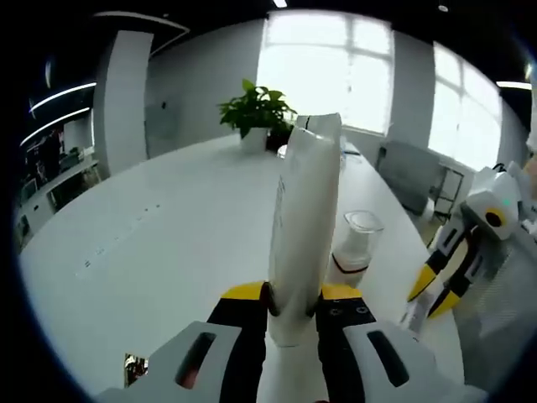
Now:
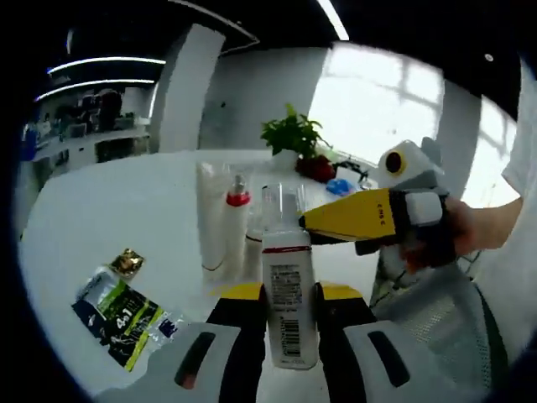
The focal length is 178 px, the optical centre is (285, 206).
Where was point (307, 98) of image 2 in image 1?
[252, 74]
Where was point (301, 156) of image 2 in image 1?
[269, 133]
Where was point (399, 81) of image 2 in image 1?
[346, 38]
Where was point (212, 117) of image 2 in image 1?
[156, 121]
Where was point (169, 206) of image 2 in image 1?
[147, 248]
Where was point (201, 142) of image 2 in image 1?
[150, 151]
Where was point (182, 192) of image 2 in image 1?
[156, 219]
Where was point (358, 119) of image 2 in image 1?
[310, 83]
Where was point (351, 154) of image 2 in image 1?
hidden
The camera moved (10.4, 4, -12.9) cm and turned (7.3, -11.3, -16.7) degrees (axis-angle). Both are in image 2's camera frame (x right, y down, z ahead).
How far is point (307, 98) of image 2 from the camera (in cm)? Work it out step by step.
Same point in image 1: (252, 74)
Lens distortion: too large to triangulate
Depth by eye ≈ 211.2 cm
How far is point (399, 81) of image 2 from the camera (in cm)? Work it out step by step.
Same point in image 1: (346, 38)
Lens distortion: too large to triangulate
Depth by eye ≈ 146.6 cm
